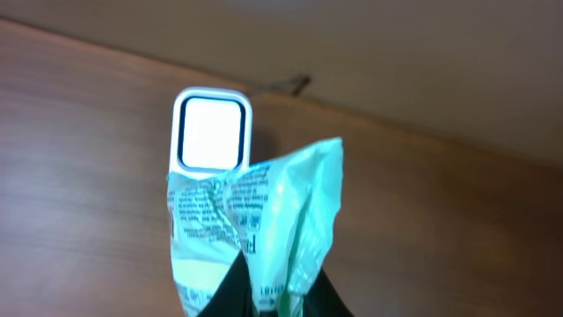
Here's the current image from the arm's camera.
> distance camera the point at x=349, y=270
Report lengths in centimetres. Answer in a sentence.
Judging by eye, the point at x=349, y=270 is 37.8 cm from the camera.
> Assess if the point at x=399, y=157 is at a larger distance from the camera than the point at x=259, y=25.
yes
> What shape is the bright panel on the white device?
A rectangle with rounded corners
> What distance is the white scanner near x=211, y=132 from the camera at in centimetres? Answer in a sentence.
In camera coordinates, the white scanner near x=211, y=132 has a depth of 32.6 cm.
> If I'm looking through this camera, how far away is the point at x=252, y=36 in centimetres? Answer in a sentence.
The scene depth at the point at x=252, y=36 is 37.3 cm.
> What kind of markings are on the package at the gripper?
It has rows of small, dark marks that look like blurry printed text.
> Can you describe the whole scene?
A dark gripper at the bottom of the view is at a crumpled, pale blue-green package. Just beyond it is a white device with a bright, dark-edged panel. They are over a brown surface with a beige area behind it, and the picture is rather blurry.
